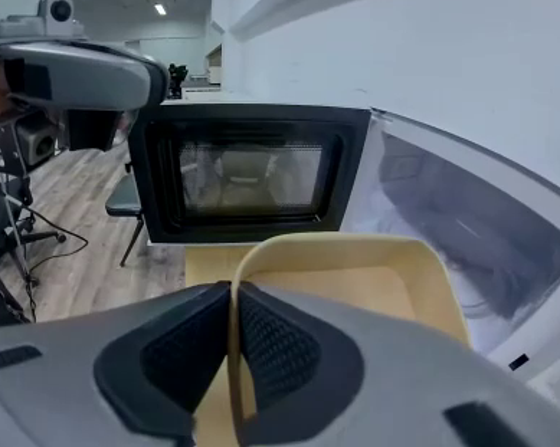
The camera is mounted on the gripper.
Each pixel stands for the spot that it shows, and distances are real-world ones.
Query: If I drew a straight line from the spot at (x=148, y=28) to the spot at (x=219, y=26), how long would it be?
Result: approx. 105.2 in
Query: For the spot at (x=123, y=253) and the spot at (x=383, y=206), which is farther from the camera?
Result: the spot at (x=123, y=253)
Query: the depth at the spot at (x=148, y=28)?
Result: approx. 109.8 in
